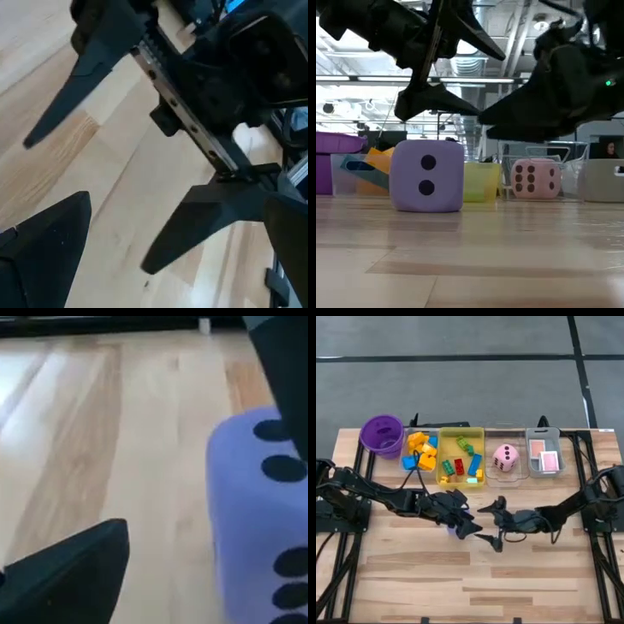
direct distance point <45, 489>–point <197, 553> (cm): 11.5
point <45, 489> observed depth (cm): 29.3
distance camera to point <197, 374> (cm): 40.5
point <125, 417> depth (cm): 35.6
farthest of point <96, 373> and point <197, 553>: point <96, 373>
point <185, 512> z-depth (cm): 25.7
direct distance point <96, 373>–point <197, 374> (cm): 9.8
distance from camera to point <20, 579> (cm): 7.7
